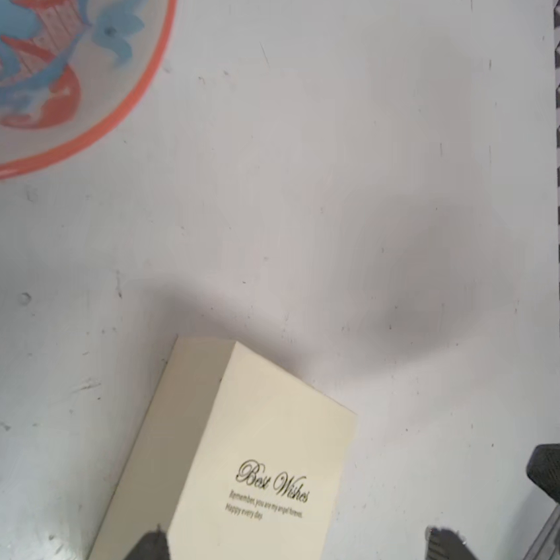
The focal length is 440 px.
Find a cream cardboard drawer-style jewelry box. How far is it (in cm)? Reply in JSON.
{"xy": [236, 463], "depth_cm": 15.1}
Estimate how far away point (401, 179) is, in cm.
30.3
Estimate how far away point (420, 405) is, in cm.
32.1
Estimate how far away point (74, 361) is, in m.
0.147
